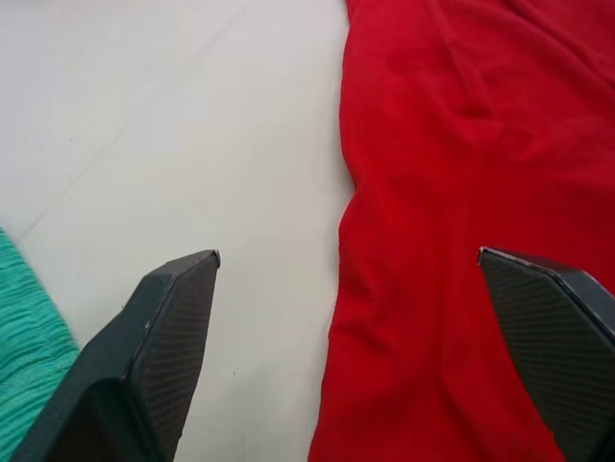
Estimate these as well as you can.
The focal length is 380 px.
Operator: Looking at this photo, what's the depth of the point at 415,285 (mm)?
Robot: 154 mm
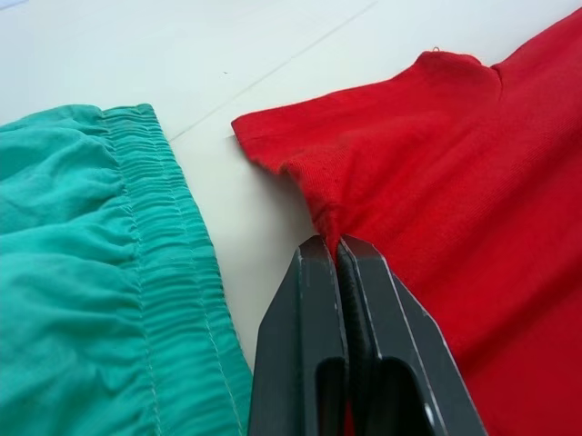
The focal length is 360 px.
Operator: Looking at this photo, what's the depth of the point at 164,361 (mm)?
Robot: 89 mm
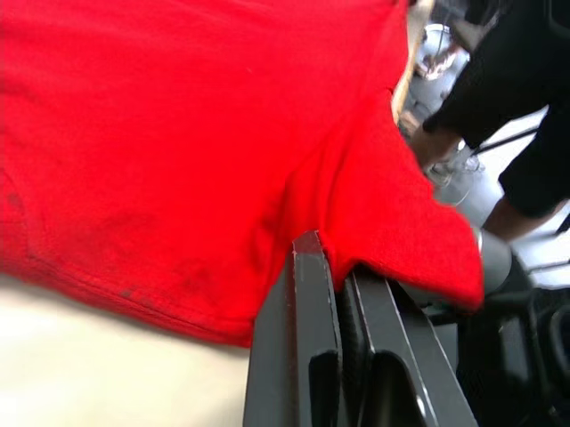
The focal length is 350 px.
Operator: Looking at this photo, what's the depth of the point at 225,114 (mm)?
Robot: 191 mm
